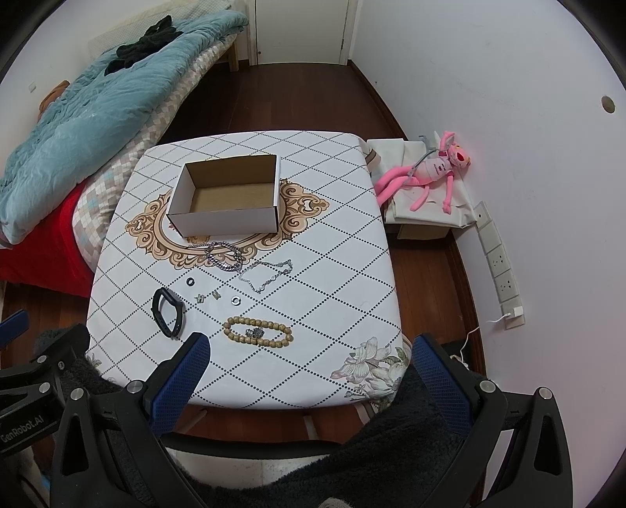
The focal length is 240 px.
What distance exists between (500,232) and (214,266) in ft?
2.63

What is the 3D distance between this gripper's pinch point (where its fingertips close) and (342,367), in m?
0.22

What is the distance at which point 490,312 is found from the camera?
65.6cm

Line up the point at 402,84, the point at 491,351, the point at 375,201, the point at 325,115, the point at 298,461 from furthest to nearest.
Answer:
the point at 325,115 > the point at 402,84 > the point at 491,351 > the point at 375,201 > the point at 298,461

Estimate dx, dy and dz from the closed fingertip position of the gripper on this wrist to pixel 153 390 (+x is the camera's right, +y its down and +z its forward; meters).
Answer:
(-0.055, 0.007, -0.067)

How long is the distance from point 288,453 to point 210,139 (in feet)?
2.18

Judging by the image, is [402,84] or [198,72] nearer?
[198,72]

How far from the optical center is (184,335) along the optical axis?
317 millimetres

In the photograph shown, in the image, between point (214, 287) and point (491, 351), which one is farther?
point (491, 351)

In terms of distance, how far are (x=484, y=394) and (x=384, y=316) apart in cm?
29.7

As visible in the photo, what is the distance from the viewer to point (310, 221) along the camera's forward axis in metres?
0.41

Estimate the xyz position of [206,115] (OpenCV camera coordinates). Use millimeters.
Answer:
(-671, -967, 1224)

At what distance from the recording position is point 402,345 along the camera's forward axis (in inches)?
13.20

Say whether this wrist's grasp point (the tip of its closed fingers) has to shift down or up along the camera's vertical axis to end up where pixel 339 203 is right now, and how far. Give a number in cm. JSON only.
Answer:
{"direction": "up", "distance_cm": 15.0}

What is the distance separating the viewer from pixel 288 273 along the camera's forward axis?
0.37 metres

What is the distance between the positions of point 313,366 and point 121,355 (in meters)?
0.32

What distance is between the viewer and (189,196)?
0.40 m

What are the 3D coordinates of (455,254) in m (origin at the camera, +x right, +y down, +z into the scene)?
(0.581, -0.047, 0.847)

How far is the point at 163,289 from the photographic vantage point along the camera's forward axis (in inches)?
12.77

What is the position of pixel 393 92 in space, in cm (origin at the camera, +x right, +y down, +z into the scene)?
(49.8, -104.5, 110.8)

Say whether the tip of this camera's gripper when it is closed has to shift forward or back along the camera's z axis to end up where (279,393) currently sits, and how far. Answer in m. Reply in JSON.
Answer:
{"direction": "forward", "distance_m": 0.168}

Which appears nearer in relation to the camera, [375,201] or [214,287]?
[214,287]

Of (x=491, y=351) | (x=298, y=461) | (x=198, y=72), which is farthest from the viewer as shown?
(x=198, y=72)

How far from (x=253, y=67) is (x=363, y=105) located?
1.18 meters

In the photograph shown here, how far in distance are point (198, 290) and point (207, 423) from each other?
0.55 m

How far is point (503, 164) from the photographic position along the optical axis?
0.52m

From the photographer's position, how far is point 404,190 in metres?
0.79
